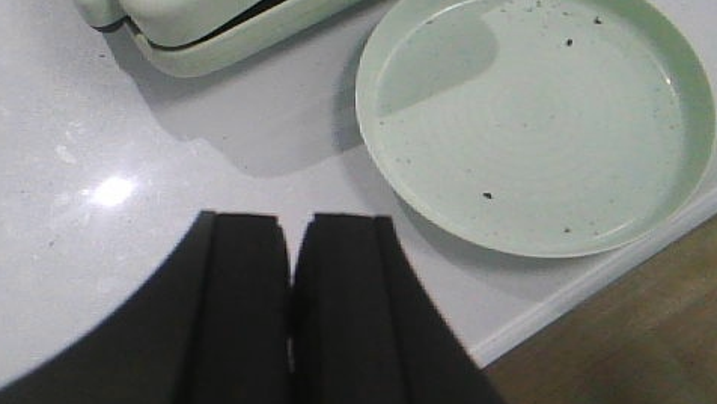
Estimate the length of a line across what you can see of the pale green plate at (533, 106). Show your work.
True size ≈ 18.1 cm
Opposite edges: (357, 110), (714, 110)
Size in pixels = 714 - 357 = 357 px
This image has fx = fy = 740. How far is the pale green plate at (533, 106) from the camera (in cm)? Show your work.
Distance from the camera = focal length * true size / size in pixels = 740 * 18.1 / 357 = 37.5 cm
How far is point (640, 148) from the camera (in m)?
0.388
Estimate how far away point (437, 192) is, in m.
0.388
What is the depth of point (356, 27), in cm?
45.4
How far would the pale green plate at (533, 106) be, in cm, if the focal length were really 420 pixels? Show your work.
Distance from the camera = focal length * true size / size in pixels = 420 * 18.1 / 357 = 21.3 cm
